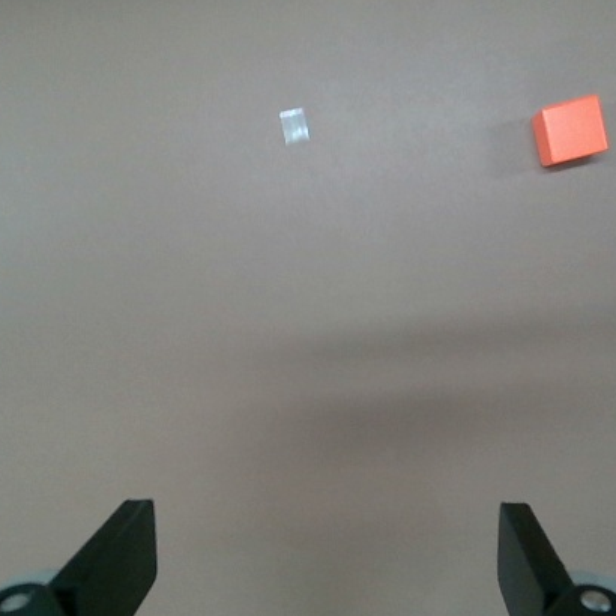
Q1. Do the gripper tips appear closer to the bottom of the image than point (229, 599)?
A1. No.

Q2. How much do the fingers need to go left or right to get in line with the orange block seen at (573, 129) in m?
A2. It comes to 0.191 m right.

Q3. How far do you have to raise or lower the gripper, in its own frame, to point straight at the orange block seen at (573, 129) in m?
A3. A correction of 0.175 m up.

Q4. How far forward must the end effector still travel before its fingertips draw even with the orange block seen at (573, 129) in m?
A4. Close to 0.362 m.

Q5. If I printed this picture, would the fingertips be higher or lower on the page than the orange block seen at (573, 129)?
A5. The fingertips are lower in the picture.

